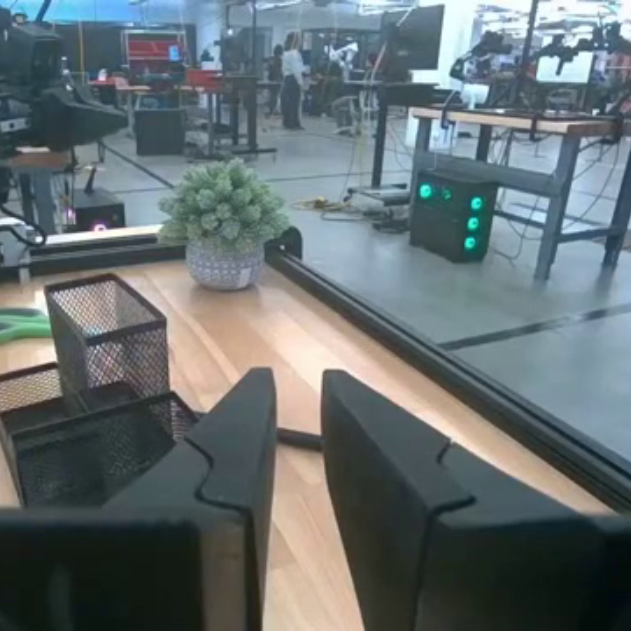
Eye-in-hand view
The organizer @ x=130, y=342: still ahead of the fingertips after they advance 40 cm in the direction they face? No
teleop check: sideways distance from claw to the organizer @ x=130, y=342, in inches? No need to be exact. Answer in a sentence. To line the gripper up with the organizer @ x=130, y=342, it needs to move 3 in left.
